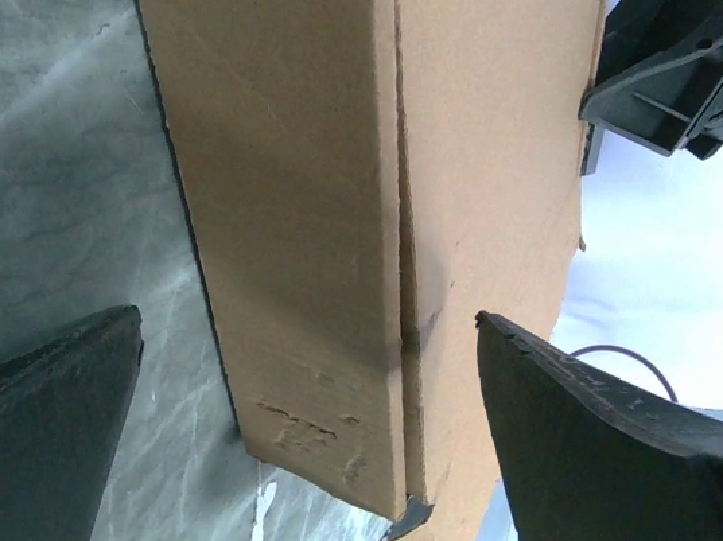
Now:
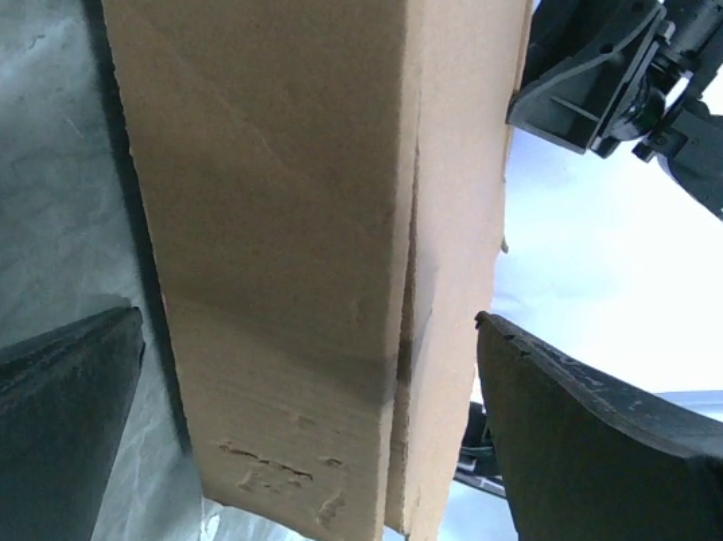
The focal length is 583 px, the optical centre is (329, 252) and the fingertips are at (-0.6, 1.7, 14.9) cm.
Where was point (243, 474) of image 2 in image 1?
[277, 431]
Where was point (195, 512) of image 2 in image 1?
[252, 475]
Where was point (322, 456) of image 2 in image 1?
[342, 414]
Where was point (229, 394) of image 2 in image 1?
[260, 352]
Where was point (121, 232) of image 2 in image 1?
[178, 202]
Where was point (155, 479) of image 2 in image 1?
[212, 436]
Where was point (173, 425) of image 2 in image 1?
[224, 384]
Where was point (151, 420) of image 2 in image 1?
[208, 380]
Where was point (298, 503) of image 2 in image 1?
[325, 462]
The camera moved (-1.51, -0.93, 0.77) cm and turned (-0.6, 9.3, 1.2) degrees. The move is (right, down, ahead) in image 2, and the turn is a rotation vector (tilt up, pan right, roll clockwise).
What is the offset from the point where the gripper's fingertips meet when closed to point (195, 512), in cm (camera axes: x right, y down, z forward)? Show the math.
In image 1: (252, 475)
Lens distortion: small
With the camera's turn undone = (252, 475) rotated by (0.6, -9.3, -1.2) degrees = (158, 478)
Parallax in x = 158 - 195 = -37 px
Pixels from centre = 158 - 329 = -171 px
Depth = (focal length * move right - pixels from centre * move ahead) / parallax = (583 * (-1.51) - (-171) * 0.77) / (-37) = (-880.33 - (-131.67)) / (-37) = -748.66 / (-37) = 20.2 cm
Right of the camera = (x - centre x) * depth / focal length = (195 - 329) * 20.2 / 583 = -4.6 cm
Down from the camera = (y - centre y) * depth / focal length = (512 - 252) * 20.2 / 583 = 9.0 cm
Offset = (right, down, depth) - fingertips = (-4.6, 9.0, 20.2) - (-0.6, 1.7, 14.9) = (-4.0, 7.3, 5.3) cm
If I closed now, would that point be between the fingertips? no
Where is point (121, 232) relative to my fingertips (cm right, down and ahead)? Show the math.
In image 1: (178, 202)
Lens distortion: small
With the camera's turn undone = (178, 202) rotated by (0.6, -9.3, -1.2) degrees = (70, 197)
Parallax in x = 70 - 121 = -51 px
Pixels from centre = 70 - 329 = -259 px
Depth = (focal length * move right - pixels from centre * move ahead) / parallax = (583 * (-1.51) - (-259) * 0.77) / (-51) = (-880.33 - (-199.43)) / (-51) = -680.9 / (-51) = 13.4 cm
Right of the camera = (x - centre x) * depth / focal length = (121 - 329) * 13.4 / 583 = -4.8 cm
Down from the camera = (y - centre y) * depth / focal length = (232 - 252) * 13.4 / 583 = -0.5 cm
Offset = (right, down, depth) - fingertips = (-4.8, -0.5, 13.4) - (-0.6, 1.7, 14.9) = (-4.2, -2.2, -1.5) cm
If I closed now, would that point be between the fingertips? no
